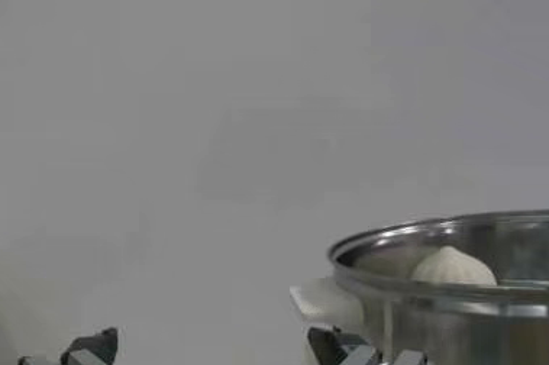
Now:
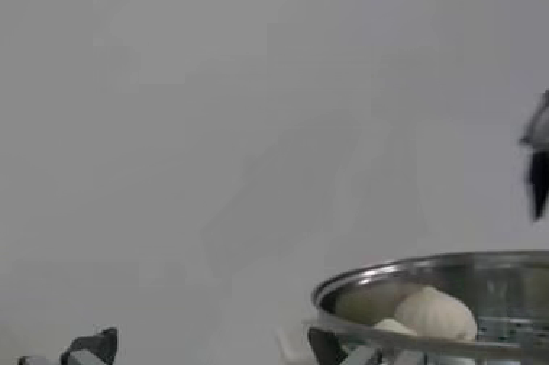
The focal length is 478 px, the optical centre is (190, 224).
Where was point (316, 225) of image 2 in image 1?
[329, 190]
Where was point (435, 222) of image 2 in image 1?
[453, 187]
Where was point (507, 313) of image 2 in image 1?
[531, 275]
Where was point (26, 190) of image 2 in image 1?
[34, 156]
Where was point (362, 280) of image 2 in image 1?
[380, 241]
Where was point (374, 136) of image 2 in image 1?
[390, 98]
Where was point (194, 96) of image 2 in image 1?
[204, 57]
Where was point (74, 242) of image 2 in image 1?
[83, 209]
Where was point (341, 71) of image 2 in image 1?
[356, 30]
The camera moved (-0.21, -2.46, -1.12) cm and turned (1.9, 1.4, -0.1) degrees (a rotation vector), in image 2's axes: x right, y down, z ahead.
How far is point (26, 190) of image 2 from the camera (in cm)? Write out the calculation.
Same point in image 1: (34, 156)
Lens distortion: small
With the camera's turn undone = (34, 156) rotated by (-1.9, -1.4, 0.1) degrees = (22, 171)
Shift in y = 171 - 190 = -19 px
Pixels from centre = 171 - 224 = -53 px
Depth = (focal length · move down - pixels from centre · move ahead) / shift = (478 · (-2.46) - (-53) · (-1.12)) / (-19) = (-1175.88 - 59.36) / (-19) = -1235.24 / (-19) = 65.0 cm
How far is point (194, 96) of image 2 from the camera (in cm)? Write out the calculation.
Same point in image 1: (204, 57)
Lens distortion: small
With the camera's turn undone = (204, 57) rotated by (-1.9, -1.4, 0.1) degrees = (193, 75)
Shift in y = 75 - 96 = -21 px
Pixels from centre = 75 - 224 = -149 px
Depth = (focal length · move down - pixels from centre · move ahead) / shift = (478 · (-2.46) - (-149) · (-1.12)) / (-21) = (-1175.88 - 166.88) / (-21) = -1342.76 / (-21) = 63.9 cm
